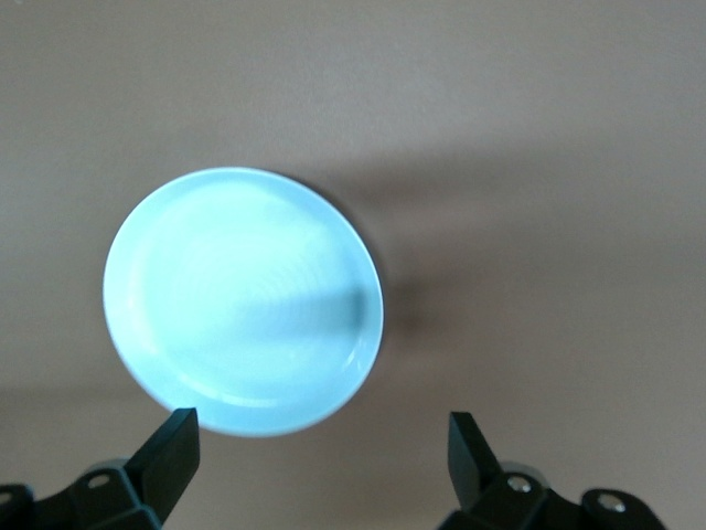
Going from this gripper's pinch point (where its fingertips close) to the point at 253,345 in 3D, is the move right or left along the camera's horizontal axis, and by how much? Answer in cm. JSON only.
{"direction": "left", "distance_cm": 6.1}

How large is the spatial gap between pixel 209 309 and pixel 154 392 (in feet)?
0.239

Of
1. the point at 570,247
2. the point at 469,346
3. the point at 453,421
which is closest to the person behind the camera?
the point at 453,421

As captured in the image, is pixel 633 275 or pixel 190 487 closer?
pixel 633 275

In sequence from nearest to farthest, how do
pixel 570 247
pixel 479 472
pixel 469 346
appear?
pixel 479 472 → pixel 570 247 → pixel 469 346

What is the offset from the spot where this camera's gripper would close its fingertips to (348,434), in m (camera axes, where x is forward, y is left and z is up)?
(0.154, -0.005, -0.065)

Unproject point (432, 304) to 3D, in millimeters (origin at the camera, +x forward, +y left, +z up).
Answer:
(288, -52, -25)

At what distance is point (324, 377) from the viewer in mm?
301

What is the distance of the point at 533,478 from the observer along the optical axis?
106 mm

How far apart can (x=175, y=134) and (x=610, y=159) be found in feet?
0.888

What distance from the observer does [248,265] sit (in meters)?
0.286

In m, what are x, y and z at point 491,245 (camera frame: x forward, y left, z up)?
(0.276, -0.088, 0.014)

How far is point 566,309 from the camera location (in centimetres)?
28.4

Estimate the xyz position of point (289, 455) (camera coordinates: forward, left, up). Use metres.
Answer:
(0.325, 0.051, -0.144)

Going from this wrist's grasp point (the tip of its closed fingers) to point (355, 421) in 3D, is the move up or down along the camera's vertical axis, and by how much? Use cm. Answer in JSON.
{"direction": "down", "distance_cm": 5.4}

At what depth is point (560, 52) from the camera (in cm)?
24.5

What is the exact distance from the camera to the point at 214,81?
0.260 m

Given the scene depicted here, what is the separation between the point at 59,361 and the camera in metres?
0.316

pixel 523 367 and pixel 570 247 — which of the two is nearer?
pixel 570 247

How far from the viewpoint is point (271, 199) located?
272mm

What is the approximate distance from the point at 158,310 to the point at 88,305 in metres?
0.054

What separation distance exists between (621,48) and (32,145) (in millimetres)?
368

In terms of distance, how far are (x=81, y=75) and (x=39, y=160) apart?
0.208 feet

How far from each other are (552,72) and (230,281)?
239 mm

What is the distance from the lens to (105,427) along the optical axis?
1.076 ft

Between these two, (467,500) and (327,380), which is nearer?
(467,500)

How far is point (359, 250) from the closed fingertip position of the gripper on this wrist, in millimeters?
130
